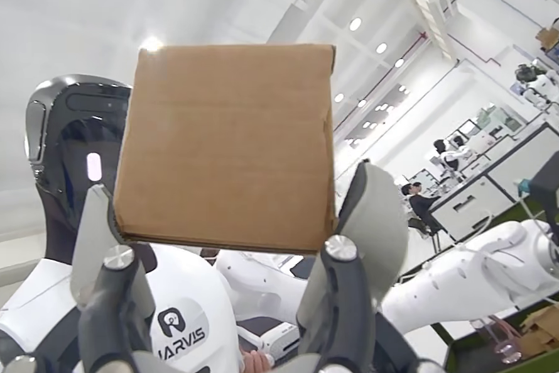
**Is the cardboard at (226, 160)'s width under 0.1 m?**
yes

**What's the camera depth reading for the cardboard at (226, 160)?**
The camera is 0.111 m from the cardboard at (226, 160).

